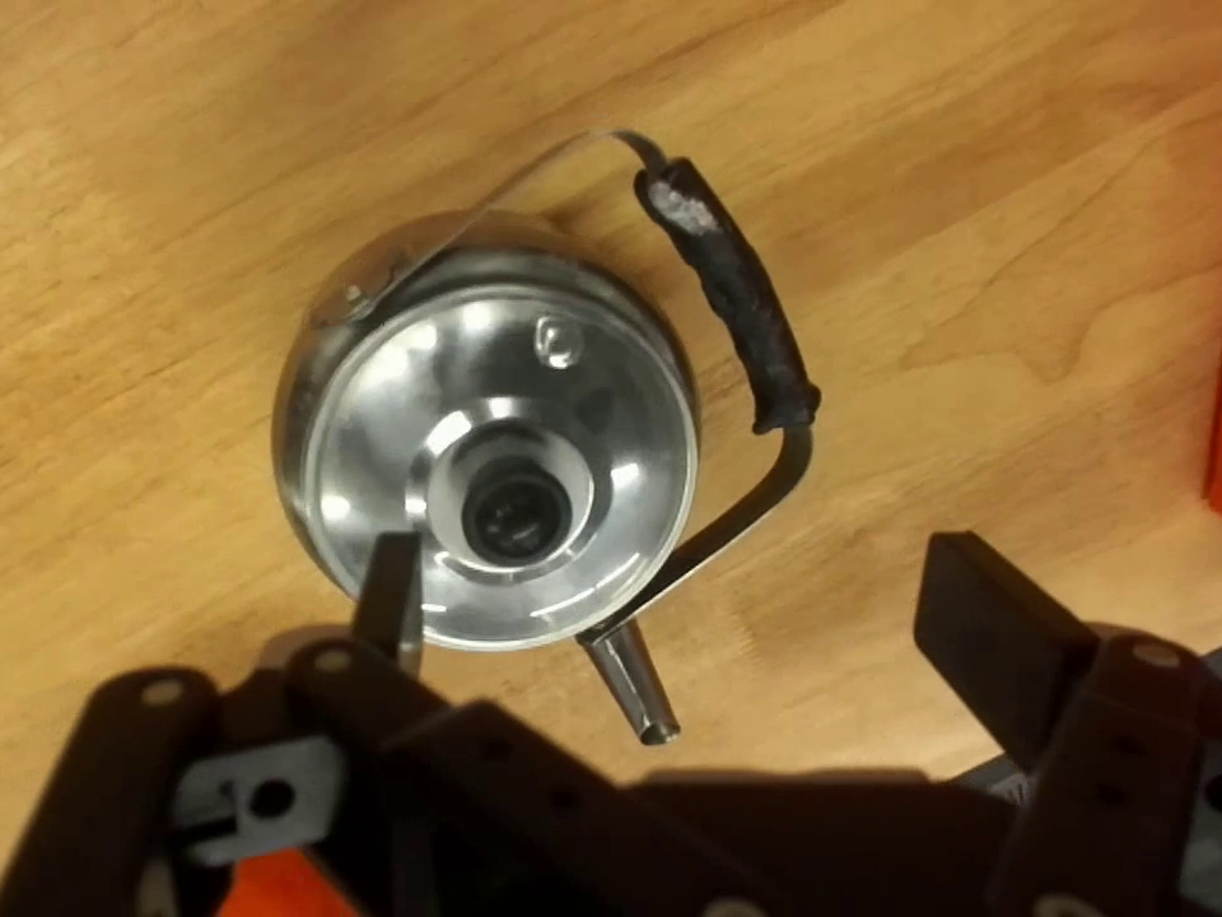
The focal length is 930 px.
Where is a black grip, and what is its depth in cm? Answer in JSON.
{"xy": [686, 212], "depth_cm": 21.6}
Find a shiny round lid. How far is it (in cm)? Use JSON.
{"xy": [499, 434], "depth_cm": 21.0}
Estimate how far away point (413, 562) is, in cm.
14.4
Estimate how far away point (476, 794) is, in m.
0.084
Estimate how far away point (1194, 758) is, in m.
0.091
